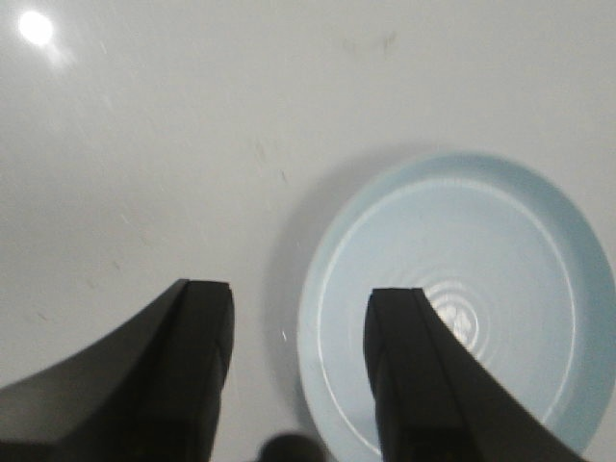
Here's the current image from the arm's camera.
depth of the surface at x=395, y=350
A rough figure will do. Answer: Close to 9 cm.
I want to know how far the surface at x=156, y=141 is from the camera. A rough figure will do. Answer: Close to 24 cm.
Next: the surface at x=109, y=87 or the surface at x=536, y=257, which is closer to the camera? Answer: The surface at x=109, y=87 is the nearer one.
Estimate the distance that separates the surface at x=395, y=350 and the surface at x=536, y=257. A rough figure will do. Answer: I'd say 22 cm.
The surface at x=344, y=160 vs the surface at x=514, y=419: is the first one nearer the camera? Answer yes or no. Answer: No
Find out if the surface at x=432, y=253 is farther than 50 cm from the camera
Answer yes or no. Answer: No
